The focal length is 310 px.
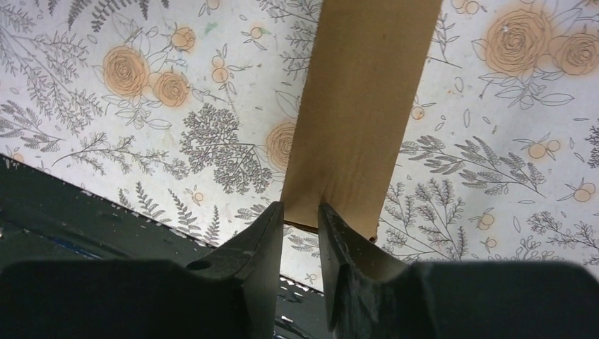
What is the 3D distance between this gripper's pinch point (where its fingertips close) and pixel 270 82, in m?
0.12

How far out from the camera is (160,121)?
9.82 inches

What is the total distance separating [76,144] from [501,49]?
343mm

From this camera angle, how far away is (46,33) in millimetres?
245

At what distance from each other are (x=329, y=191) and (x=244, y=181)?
12.2 centimetres

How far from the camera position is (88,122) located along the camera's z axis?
0.847ft

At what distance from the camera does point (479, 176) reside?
22.7 cm

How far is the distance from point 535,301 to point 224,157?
9.33 inches

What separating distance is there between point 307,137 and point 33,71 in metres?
0.27

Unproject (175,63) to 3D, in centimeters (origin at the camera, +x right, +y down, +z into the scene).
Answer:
(-9.9, -8.5, 23.7)

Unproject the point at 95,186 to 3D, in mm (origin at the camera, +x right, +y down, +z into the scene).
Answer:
(-185, 12, 271)

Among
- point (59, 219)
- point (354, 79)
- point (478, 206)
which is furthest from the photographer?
point (59, 219)

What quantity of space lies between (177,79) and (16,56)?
0.468 feet

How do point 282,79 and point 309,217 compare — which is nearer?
point 309,217

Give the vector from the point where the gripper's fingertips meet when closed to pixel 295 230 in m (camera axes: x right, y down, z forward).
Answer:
(-0.005, 0.030, 0.106)

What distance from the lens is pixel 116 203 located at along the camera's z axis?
273 millimetres

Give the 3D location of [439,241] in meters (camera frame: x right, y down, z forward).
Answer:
(0.109, 0.055, 0.242)

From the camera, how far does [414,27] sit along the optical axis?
0.13 m

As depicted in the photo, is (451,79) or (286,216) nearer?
(286,216)

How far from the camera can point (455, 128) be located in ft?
0.73

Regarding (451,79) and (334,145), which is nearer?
(334,145)

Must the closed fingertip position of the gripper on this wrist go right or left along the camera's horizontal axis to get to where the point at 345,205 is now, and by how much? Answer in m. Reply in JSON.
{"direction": "right", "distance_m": 0.022}

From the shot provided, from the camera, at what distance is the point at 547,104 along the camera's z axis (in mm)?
210

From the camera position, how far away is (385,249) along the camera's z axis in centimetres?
25.0

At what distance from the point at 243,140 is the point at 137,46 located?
4.37 inches

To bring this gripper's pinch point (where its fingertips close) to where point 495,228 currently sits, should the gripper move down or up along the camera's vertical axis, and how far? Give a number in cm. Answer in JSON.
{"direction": "down", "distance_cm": 2.5}

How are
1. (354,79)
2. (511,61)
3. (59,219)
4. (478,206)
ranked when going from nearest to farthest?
(354,79)
(511,61)
(478,206)
(59,219)
